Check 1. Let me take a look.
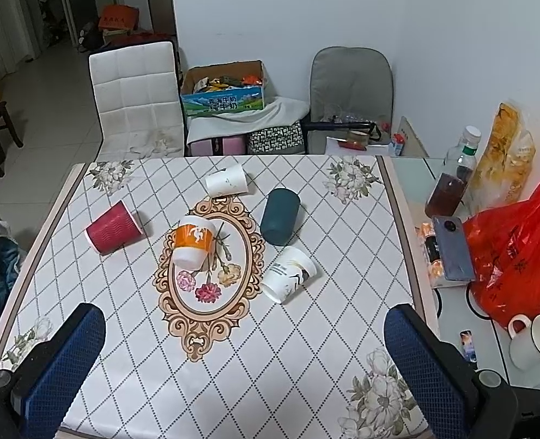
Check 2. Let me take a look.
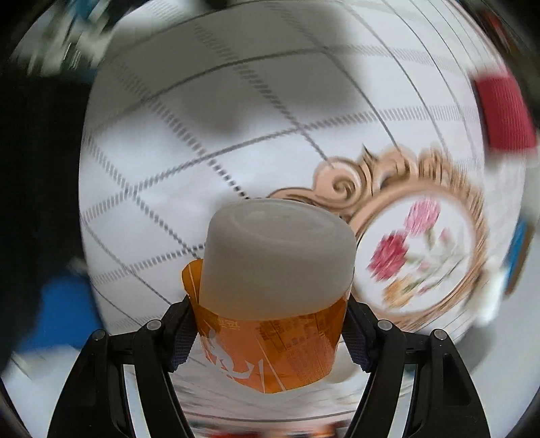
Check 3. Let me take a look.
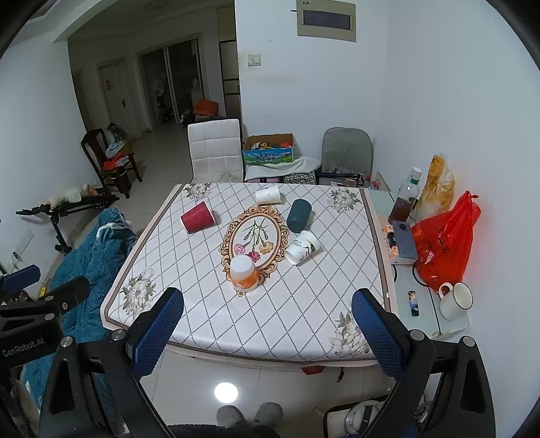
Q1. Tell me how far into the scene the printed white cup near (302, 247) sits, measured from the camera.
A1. 592mm

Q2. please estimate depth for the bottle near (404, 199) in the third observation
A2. 657mm

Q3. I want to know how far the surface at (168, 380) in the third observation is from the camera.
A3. 853mm

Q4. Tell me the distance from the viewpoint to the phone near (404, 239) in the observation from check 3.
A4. 591mm

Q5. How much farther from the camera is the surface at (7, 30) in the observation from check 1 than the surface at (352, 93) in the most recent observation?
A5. 1746mm

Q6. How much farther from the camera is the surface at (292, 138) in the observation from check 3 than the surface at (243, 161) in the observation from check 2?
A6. 1347mm

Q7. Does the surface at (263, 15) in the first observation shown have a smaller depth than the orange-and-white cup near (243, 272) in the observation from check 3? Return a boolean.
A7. false

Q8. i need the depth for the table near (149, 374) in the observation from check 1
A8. 504mm

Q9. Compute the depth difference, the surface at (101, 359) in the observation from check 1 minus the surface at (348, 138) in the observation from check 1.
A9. -892mm

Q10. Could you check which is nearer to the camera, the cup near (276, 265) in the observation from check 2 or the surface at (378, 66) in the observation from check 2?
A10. the cup near (276, 265) in the observation from check 2

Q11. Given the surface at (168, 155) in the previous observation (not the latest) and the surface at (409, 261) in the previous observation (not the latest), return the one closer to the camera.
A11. the surface at (168, 155) in the previous observation (not the latest)

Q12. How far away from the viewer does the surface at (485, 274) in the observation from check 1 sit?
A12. 576mm

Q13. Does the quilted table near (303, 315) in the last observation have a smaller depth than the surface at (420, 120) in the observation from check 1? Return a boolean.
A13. true

